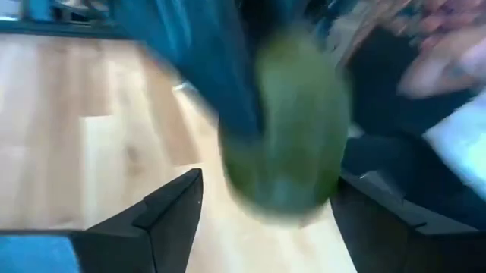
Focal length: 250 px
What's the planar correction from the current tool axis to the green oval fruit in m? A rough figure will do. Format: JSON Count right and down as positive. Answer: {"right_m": 0.00, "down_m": -0.02}
